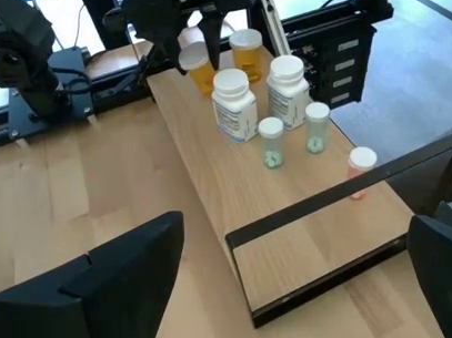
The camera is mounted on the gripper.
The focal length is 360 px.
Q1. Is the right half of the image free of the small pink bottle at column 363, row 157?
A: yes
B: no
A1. B

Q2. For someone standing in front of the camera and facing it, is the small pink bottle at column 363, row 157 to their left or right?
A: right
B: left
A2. B

